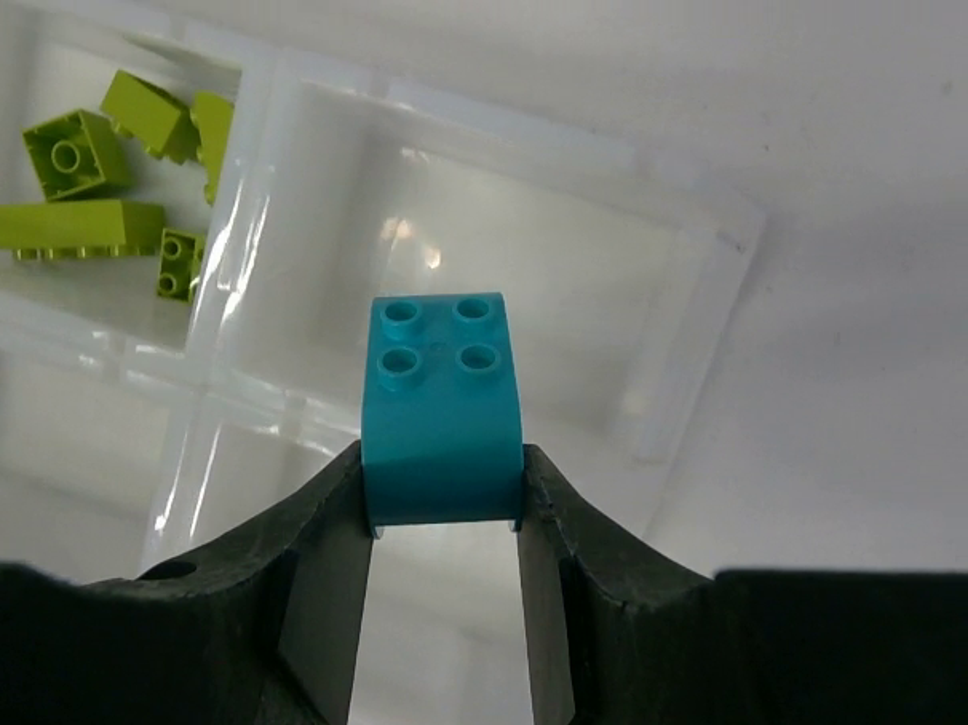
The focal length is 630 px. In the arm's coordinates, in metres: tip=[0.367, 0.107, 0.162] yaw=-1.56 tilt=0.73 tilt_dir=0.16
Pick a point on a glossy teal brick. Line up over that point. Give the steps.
Glossy teal brick: pixel (441, 411)
Going straight down, the gripper lands at: (446, 457)
Offset right in the image ≈ 0.001 m
Offset up in the image ≈ 0.014 m
Image right, in the arm's axes = (cos(yaw), sin(yaw)) = (cos(-1.56), sin(-1.56)) = (0.011, -1.000)
Image up, in the arm's axes = (-sin(yaw), cos(yaw)) = (1.000, 0.011)
Move = offset right × image right + offset up × image up = 0.001 × (0.011, -1.000) + 0.014 × (1.000, 0.011) = (0.014, -0.001) m
New position = tip + move = (0.367, 0.107) + (0.014, -0.001) = (0.381, 0.106) m
Distance to move = √(0.014² + (-0.001)²) = 0.014 m
Already lined up (within 0.02 m)? 0.014 < 0.02, so yes
